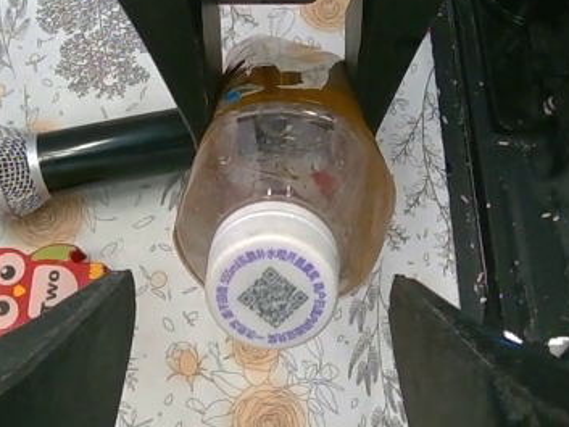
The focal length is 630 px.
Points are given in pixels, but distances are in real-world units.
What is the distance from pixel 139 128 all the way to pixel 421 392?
0.254 m

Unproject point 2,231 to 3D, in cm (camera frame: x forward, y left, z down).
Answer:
(35.6, 16.1, 1.0)

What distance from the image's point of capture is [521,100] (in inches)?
15.38

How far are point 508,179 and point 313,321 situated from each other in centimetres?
27.7

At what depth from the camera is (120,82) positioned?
1.272 ft

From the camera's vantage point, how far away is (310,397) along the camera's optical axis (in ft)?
1.101

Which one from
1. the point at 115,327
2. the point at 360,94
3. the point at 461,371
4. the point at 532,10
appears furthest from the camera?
the point at 532,10

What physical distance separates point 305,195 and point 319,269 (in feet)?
0.095

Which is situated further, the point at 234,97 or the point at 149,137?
the point at 149,137

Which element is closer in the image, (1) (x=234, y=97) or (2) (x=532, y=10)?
(1) (x=234, y=97)

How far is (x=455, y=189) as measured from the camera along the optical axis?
38.0cm

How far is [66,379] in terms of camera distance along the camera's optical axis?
3.98 inches

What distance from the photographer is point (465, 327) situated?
0.110 meters

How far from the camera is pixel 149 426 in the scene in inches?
12.90

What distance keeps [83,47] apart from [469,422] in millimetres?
365

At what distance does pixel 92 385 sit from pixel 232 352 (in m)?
0.229

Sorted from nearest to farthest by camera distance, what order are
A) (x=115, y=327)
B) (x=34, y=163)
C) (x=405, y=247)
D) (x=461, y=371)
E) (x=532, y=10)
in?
(x=461, y=371), (x=115, y=327), (x=34, y=163), (x=405, y=247), (x=532, y=10)

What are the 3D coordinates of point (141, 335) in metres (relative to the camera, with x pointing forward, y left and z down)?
(0.342, 0.078, 0.067)

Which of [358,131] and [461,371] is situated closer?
[461,371]

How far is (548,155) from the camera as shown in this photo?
387mm

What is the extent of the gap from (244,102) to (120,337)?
71mm

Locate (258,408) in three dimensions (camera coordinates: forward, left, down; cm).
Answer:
(33.3, 1.4, 10.3)

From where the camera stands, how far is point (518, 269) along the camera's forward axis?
367mm
